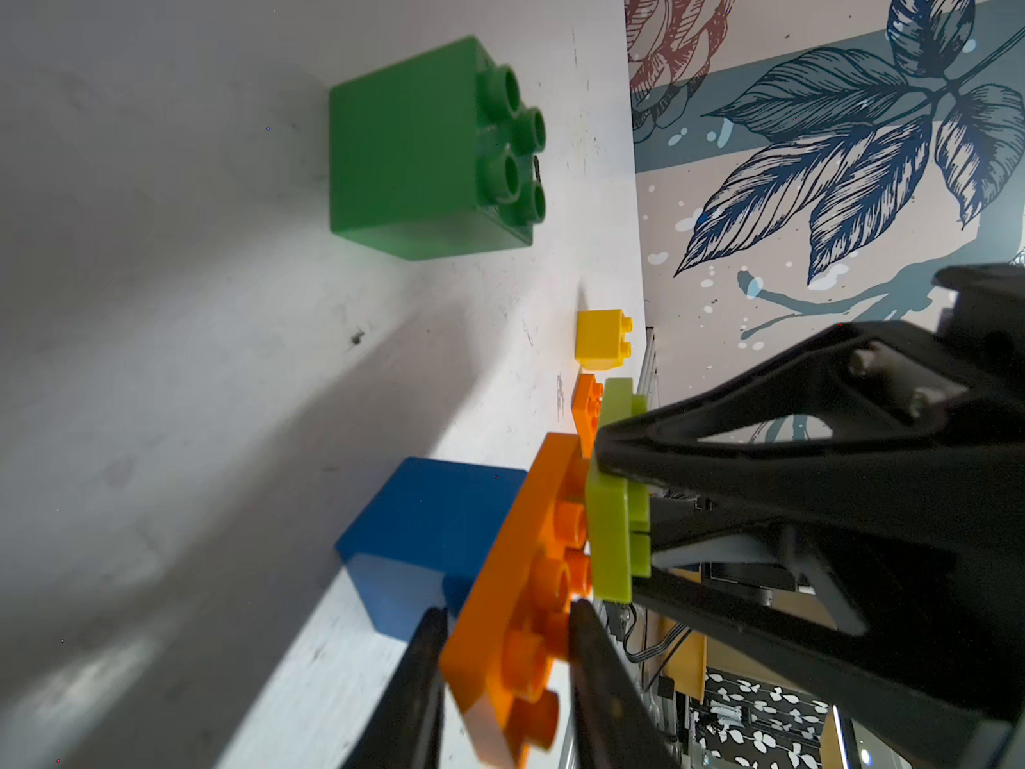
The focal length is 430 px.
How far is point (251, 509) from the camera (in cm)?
8.4
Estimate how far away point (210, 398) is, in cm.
7.5
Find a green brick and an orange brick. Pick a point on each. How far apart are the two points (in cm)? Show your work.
Green brick: pixel (437, 134), depth ≈ 8.7 cm
Orange brick: pixel (510, 636), depth ≈ 7.4 cm
Offset across the image ≈ 8.9 cm
Depth offset = 8.7 − 7.4 = 1.3 cm
Total distance = √(offset across the image² + depth offset²) = √(8.9² + 1.3²) = 9.0 cm
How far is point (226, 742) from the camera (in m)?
0.080
